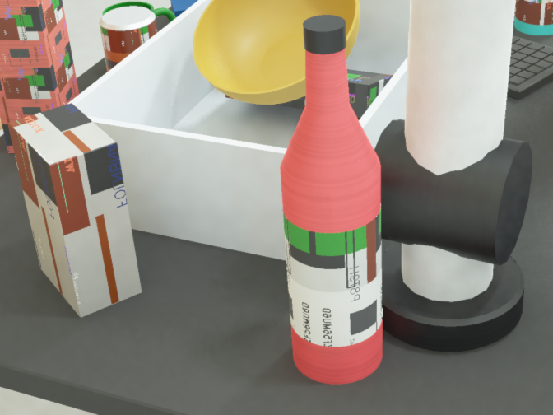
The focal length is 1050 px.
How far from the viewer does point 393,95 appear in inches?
41.32

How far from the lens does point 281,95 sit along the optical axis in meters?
1.113

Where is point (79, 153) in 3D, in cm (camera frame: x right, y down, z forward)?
(-16.5, -4.5, 88.3)

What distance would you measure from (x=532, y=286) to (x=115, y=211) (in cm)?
38.2

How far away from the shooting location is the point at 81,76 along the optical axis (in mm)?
1393

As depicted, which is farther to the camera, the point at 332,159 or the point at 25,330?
the point at 25,330

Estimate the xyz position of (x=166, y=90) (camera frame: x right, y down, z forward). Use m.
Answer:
(-0.128, -0.136, 1.221)

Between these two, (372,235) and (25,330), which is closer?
(372,235)

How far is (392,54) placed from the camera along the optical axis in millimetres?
1295

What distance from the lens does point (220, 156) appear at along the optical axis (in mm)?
978

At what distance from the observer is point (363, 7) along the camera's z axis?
127.8 cm

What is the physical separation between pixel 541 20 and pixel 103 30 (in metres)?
0.586

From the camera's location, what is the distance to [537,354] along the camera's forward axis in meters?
0.876

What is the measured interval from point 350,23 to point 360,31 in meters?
0.125

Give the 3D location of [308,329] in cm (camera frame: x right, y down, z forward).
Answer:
(2.5, 9.8, 84.0)

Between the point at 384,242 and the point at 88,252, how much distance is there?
289mm

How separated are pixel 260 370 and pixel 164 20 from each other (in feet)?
2.599

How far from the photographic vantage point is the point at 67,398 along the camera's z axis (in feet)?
2.937

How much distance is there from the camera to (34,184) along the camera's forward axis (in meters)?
0.933

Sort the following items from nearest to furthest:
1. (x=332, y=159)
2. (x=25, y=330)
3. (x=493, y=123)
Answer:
(x=332, y=159) < (x=493, y=123) < (x=25, y=330)

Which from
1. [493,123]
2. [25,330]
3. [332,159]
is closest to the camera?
[332,159]

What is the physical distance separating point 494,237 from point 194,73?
1.866ft
